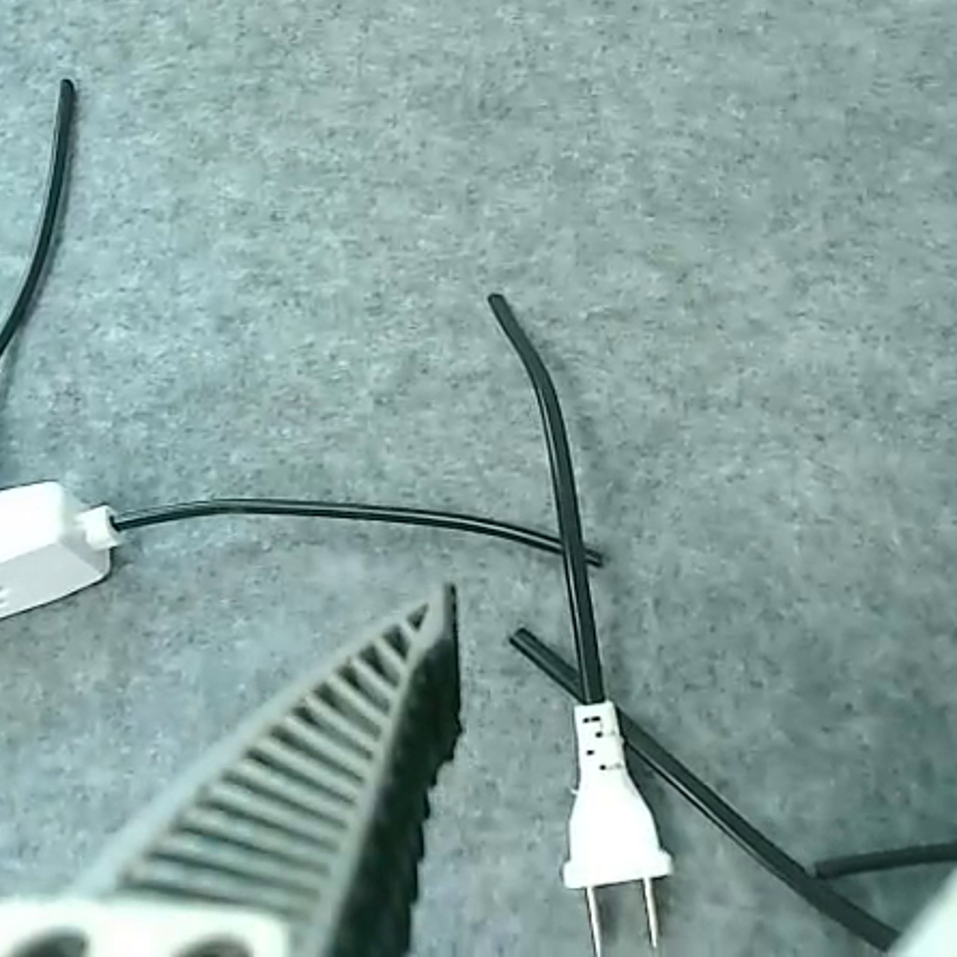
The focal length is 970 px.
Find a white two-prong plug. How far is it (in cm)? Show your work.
Location: (613, 837)
Opposite edges: (569, 826), (657, 832)
Apparent span = sqrt((657 - 569)^2 + (832 - 826)^2) = 88 px
True span ≈ 1.9 cm
Distance from the camera = focal length * true span / apparent span = 970 * 1.9 / 88 = 20.9 cm
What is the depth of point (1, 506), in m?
0.233
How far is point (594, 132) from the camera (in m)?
0.303
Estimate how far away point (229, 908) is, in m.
0.076
